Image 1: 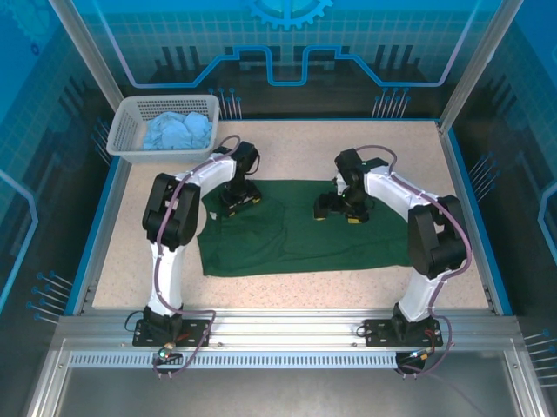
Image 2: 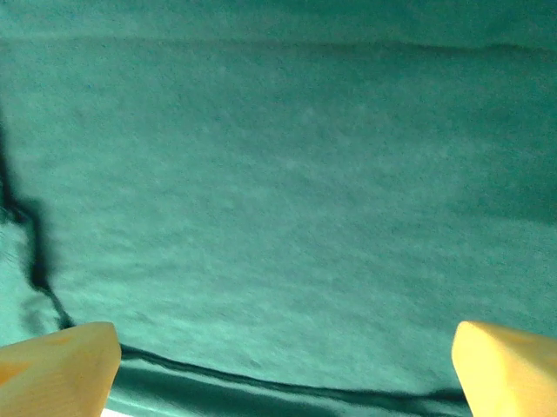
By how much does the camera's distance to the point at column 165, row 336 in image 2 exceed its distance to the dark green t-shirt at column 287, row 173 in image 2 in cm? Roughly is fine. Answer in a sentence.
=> The depth of the point at column 165, row 336 in image 2 exceeds that of the dark green t-shirt at column 287, row 173 in image 2 by 6 centimeters.
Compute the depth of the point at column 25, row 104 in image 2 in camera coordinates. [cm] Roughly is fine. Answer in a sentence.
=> The scene depth at the point at column 25, row 104 in image 2 is 15 centimeters.
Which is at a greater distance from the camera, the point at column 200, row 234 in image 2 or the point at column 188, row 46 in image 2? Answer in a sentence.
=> Measured from the camera, the farther of the point at column 200, row 234 in image 2 and the point at column 188, row 46 in image 2 is the point at column 200, row 234 in image 2.
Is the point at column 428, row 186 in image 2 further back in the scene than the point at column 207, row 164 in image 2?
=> no
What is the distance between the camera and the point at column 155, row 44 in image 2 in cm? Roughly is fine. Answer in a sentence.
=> The depth of the point at column 155, row 44 in image 2 is 12 centimeters.
